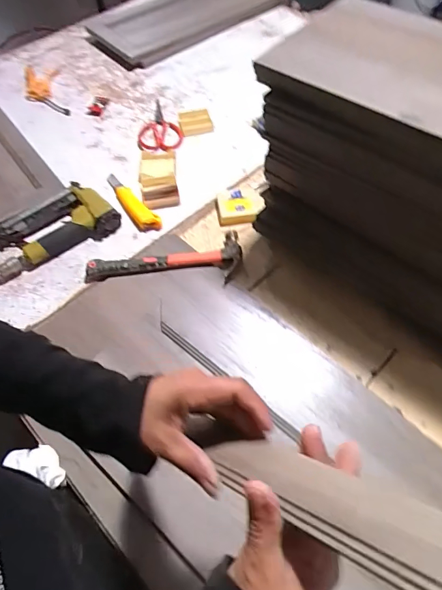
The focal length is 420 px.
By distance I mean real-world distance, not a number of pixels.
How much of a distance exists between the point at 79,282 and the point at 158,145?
1.183 ft

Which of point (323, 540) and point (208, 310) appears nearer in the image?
point (323, 540)

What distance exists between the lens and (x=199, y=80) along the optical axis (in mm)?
1026

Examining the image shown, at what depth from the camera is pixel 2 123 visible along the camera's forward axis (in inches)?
36.08

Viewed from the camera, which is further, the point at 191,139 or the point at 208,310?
the point at 191,139

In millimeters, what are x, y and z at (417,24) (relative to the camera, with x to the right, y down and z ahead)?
(269, -369, 572)

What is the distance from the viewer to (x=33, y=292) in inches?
27.44

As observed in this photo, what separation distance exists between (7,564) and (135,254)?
0.528 meters

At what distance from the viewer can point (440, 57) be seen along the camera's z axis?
54.4 cm

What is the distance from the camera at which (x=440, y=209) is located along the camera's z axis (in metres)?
0.526

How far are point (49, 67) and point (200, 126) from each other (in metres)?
0.455

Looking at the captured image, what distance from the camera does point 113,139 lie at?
911mm

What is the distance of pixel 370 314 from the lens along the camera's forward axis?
0.652 m

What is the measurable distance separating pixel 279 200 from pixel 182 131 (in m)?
0.349

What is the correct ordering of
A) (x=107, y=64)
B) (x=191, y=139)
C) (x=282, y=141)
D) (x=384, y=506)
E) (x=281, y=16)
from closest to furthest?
(x=384, y=506), (x=282, y=141), (x=191, y=139), (x=107, y=64), (x=281, y=16)

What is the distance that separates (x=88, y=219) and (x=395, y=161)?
0.501m

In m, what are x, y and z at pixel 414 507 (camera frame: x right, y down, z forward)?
(0.107, 0.117, 0.231)

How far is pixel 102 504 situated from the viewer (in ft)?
1.724

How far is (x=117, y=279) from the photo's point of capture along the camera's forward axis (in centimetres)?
70.6

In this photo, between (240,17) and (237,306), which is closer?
(237,306)

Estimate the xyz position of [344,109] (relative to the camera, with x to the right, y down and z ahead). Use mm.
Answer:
(147, -220, 497)

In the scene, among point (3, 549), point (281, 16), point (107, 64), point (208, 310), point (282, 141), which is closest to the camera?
point (3, 549)

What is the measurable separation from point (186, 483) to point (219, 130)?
2.444ft
